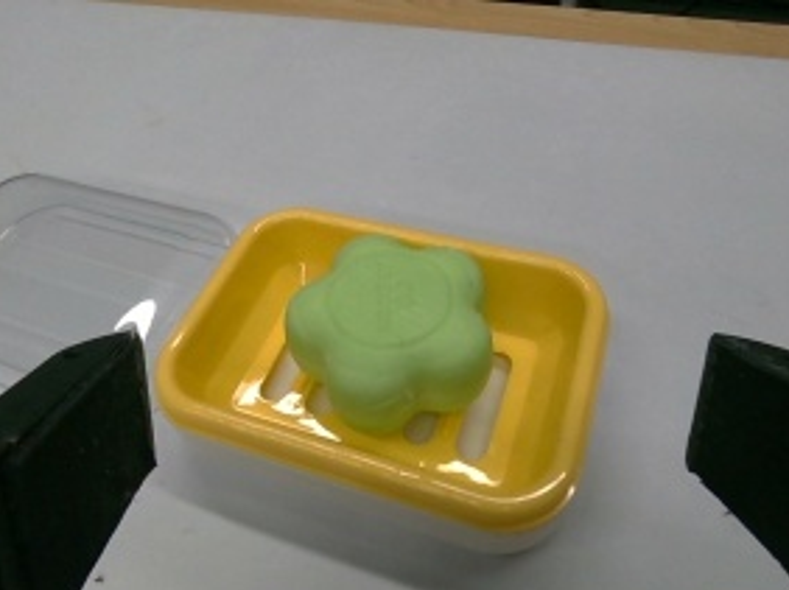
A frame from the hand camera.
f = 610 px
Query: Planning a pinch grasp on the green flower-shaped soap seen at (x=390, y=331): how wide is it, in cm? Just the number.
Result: 6.4
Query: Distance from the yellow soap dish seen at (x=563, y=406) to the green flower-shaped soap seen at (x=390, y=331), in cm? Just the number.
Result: 5.3
